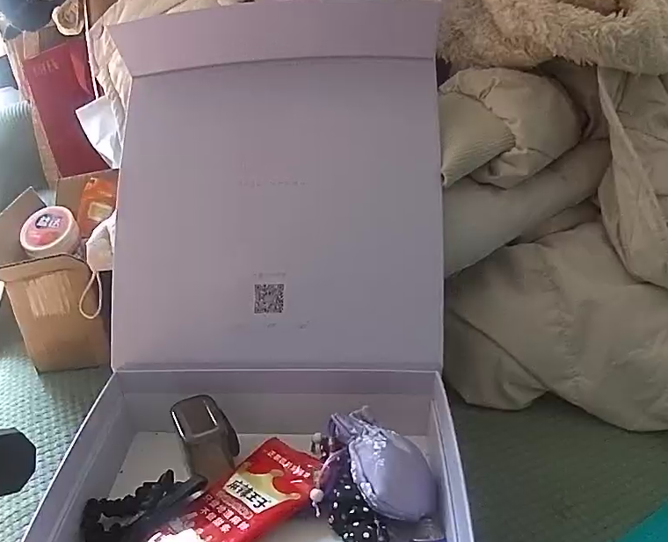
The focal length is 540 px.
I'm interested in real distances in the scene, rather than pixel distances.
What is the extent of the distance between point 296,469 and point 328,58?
0.29m

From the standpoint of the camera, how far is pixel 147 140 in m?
0.37

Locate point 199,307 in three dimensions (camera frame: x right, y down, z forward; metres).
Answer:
(-0.088, 0.023, 0.351)

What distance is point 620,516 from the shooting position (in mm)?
289

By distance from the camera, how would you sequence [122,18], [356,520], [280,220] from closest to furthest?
[356,520]
[280,220]
[122,18]

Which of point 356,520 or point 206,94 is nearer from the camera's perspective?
point 356,520

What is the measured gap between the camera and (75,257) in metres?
0.39

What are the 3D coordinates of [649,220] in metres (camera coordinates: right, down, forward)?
(0.219, -0.049, 0.336)

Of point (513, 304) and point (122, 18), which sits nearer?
point (513, 304)

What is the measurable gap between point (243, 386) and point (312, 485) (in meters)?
0.09

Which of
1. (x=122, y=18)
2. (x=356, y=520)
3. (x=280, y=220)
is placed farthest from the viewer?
(x=122, y=18)

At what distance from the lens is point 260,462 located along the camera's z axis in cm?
32.1

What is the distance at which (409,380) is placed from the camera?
0.34 meters

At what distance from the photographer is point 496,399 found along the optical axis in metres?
0.39

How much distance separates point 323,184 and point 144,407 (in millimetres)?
196

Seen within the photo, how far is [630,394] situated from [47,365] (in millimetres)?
490

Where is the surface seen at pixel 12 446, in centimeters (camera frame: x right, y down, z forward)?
(-10.6, 5.1, 14.8)

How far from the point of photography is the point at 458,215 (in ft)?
1.21

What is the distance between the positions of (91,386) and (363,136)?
0.30 metres

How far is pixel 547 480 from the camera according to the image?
322 mm

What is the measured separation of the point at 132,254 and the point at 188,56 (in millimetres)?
153

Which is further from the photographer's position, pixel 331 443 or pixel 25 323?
pixel 25 323

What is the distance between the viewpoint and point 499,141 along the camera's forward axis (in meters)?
0.36
